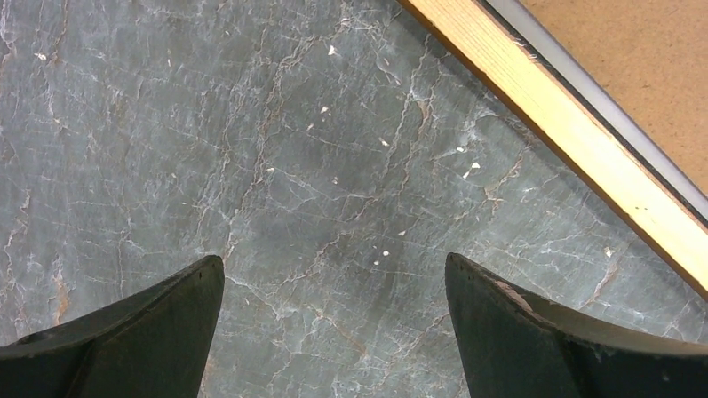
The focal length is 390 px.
What's the remaining forward stroke to the strip @ (457, 21) in m?

0.068 m

How far do I need to slide sideways to line up with the strip @ (457, 21) in m?

0.048 m right

